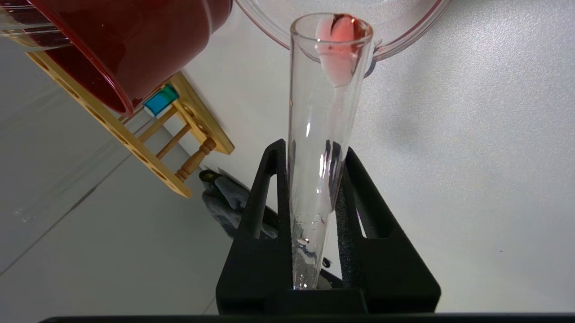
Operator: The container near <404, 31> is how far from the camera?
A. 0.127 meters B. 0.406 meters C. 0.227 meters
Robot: A
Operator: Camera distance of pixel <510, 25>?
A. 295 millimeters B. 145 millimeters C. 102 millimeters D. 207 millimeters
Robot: C
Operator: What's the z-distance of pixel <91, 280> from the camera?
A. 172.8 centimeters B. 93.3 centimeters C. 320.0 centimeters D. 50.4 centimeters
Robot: D
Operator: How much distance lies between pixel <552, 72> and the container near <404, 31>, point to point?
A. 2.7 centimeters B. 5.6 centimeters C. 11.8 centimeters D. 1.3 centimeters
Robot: B
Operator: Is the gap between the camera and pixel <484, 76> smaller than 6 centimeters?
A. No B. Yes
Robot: A
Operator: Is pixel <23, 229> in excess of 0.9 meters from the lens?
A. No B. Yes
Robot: A
